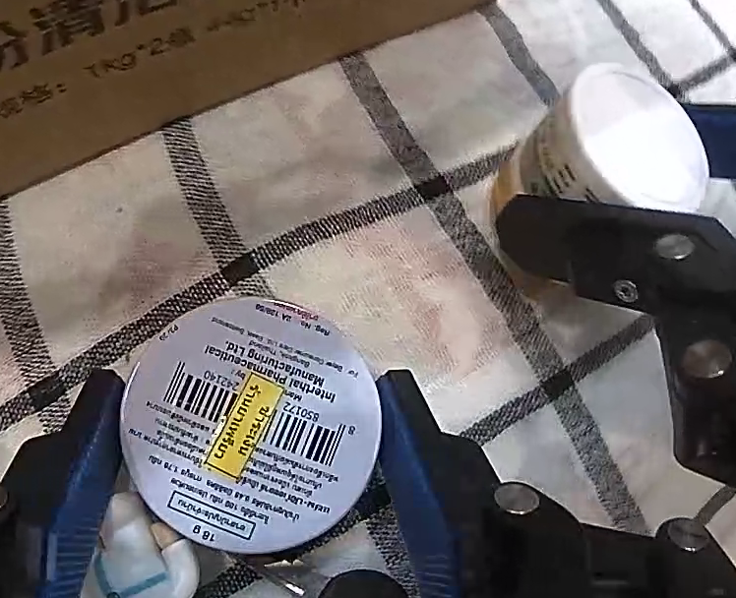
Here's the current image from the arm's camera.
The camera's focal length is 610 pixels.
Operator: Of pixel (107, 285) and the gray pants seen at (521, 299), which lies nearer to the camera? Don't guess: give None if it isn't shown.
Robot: None
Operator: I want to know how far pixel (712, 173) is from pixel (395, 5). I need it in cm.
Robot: 9.2 cm
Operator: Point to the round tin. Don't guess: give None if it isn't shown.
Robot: (250, 438)
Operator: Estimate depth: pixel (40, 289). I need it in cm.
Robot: 12.5 cm
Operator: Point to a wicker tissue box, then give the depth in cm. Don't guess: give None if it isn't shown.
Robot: None
